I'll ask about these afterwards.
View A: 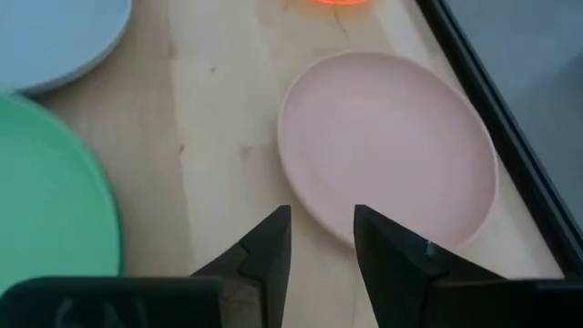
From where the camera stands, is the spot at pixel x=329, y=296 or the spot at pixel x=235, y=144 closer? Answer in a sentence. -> Looking at the spot at pixel x=329, y=296 and the spot at pixel x=235, y=144, the camera sits closer to the spot at pixel x=329, y=296.
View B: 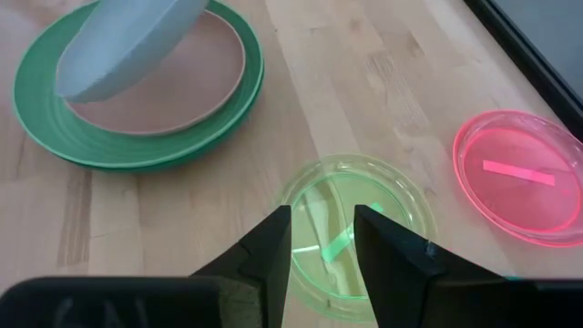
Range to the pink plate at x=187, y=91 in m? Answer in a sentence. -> Seen from the camera, the pink plate at x=187, y=91 lies at a depth of 0.312 metres.
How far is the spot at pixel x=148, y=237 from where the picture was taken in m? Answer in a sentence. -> In this image, the depth of the spot at pixel x=148, y=237 is roughly 0.269 metres.
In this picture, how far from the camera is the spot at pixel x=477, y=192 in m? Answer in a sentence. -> The distance between the lens and the spot at pixel x=477, y=192 is 0.300 metres.
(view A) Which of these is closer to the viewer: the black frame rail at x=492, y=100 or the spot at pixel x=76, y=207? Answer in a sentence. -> Looking at the black frame rail at x=492, y=100 and the spot at pixel x=76, y=207, what sits nearer the lens is the spot at pixel x=76, y=207.
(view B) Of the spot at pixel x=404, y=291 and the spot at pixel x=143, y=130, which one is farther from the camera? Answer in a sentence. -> Of the spot at pixel x=143, y=130 and the spot at pixel x=404, y=291, the one sitting further away is the spot at pixel x=143, y=130.
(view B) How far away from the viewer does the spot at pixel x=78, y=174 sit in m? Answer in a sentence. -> From where the picture was taken, the spot at pixel x=78, y=174 is about 0.295 metres away.
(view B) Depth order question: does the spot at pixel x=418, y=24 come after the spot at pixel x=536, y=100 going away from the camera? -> Yes.
